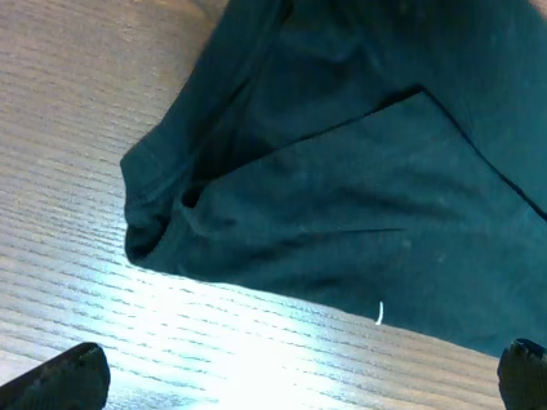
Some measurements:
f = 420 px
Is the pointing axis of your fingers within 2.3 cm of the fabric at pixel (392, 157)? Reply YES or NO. NO
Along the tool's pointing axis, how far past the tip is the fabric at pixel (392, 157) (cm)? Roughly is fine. 13
